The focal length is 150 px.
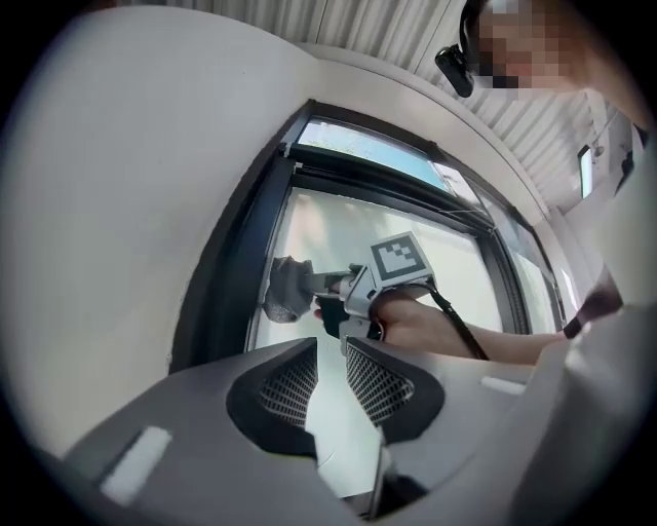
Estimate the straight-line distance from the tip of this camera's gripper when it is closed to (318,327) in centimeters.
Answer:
17.7

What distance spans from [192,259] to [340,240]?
29.7 centimetres

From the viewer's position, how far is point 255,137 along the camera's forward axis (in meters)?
0.28

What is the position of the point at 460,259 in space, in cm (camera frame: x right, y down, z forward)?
(47.7, -0.9, 47.3)

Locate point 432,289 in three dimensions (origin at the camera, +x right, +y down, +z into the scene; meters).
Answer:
(0.123, 0.033, 0.166)

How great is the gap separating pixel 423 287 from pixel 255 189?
333 mm

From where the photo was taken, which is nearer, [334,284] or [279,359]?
[279,359]

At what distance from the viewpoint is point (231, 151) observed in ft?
0.71

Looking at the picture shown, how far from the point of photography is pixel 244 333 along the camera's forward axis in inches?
6.51

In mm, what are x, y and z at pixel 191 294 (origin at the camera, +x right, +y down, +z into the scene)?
(-180, 42, 159)

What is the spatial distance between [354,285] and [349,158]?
0.35 meters

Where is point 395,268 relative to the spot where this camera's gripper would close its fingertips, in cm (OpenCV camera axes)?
(6.5, -4.6, 5.5)

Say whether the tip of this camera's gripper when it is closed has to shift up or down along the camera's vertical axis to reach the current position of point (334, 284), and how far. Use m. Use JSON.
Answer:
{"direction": "up", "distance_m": 0.023}

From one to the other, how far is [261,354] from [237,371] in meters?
0.02

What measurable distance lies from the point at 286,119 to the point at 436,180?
0.90m

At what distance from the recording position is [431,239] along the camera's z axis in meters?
0.47

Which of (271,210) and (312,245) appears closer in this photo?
(271,210)

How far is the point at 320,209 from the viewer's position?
15.95 inches

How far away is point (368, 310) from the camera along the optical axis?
166 mm

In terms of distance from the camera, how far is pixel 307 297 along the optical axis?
23.5 centimetres

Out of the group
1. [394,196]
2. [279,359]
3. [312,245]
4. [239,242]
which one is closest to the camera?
[279,359]

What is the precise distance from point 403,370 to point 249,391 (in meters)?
0.07

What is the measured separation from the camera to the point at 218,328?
0.16 metres

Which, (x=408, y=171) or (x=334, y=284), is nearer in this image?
(x=334, y=284)

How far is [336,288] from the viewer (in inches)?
8.13

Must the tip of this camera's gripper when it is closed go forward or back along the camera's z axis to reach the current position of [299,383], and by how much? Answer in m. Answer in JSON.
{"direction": "back", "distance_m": 0.027}

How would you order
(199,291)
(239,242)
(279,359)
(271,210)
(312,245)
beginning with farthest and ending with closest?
(312,245) > (271,210) > (239,242) > (199,291) > (279,359)
